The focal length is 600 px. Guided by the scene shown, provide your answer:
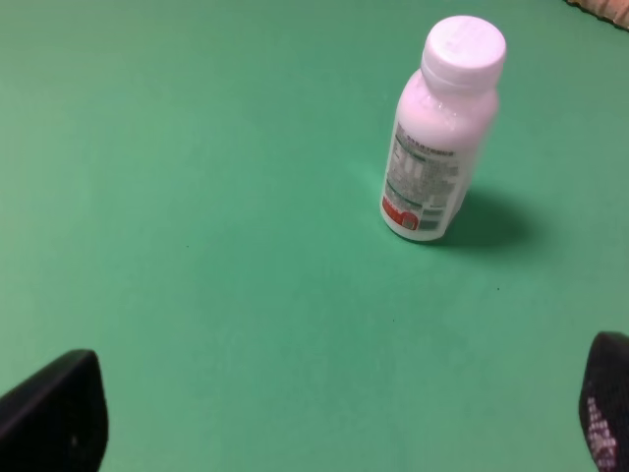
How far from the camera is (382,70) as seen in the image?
1.603 feet

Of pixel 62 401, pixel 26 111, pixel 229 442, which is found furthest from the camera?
pixel 26 111

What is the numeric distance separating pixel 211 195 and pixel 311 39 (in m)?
0.184

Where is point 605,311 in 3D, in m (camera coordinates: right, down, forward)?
(0.171, 0.046, 0.353)

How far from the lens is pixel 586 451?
0.995 feet

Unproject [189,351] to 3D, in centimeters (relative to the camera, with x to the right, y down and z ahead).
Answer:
(-7.1, 6.8, 34.2)

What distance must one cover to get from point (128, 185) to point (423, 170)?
213 mm

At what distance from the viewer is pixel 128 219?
0.403m

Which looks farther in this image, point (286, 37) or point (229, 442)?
point (286, 37)

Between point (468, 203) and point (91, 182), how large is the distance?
26.1cm

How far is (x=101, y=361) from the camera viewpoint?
0.339 metres

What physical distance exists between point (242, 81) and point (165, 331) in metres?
0.224

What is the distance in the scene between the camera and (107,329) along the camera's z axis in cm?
35.2

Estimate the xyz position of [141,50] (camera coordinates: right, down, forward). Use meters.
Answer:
(-0.145, -0.153, 0.506)

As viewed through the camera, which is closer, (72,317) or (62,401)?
(62,401)

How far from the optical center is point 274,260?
1.249 ft

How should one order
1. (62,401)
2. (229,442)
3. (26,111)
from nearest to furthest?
(62,401)
(229,442)
(26,111)

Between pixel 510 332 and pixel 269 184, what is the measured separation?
0.186m

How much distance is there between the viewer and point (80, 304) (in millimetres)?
364

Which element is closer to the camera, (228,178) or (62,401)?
(62,401)

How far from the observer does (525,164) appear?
426 mm

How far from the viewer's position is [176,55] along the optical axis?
1.644 feet

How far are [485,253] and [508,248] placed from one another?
16 mm
